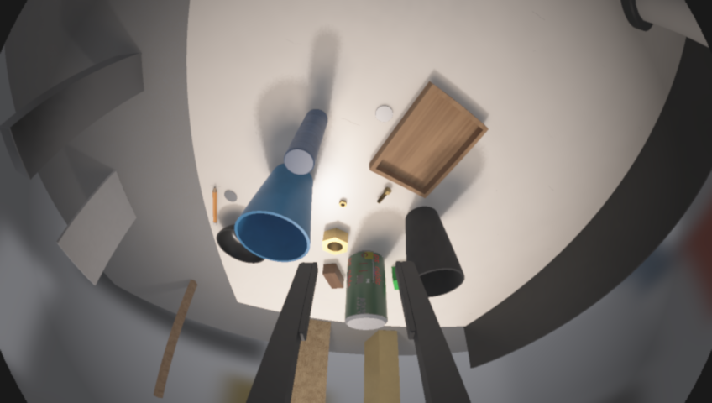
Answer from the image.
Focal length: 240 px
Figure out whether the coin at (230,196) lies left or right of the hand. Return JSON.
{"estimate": "left"}
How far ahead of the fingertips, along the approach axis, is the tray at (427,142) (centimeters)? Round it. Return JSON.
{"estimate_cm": 18}
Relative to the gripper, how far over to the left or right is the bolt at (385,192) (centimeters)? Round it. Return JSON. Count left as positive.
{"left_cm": -4}
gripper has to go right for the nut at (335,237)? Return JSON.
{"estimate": false}
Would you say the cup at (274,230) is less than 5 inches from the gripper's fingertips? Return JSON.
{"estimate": false}
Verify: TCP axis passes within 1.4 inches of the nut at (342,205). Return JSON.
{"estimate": false}
